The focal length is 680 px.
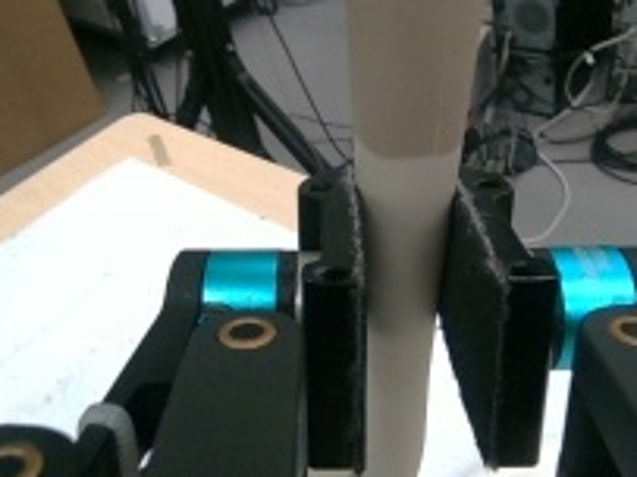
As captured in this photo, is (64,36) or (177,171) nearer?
(177,171)

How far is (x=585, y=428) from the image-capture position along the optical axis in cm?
7.2

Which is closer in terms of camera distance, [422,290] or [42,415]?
[422,290]

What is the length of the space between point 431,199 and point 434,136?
0.011 meters

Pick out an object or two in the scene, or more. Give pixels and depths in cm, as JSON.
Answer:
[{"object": "handle", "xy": [403, 139], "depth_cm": 8.2}]

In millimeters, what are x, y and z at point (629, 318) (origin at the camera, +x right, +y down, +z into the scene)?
(32, 8, 70)

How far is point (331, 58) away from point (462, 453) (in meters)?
1.930

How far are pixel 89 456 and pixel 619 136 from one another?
5.637 ft

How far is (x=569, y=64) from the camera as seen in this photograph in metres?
1.629

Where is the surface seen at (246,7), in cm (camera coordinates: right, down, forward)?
(-27.2, -87.8, 254.8)

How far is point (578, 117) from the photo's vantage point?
65.97 inches

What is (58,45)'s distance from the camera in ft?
6.289

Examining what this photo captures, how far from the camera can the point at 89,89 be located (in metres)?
2.040

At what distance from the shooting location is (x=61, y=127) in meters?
2.020

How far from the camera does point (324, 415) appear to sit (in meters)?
0.082

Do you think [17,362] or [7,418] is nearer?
[7,418]

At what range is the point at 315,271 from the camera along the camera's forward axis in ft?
0.259

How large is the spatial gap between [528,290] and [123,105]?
85.81 inches
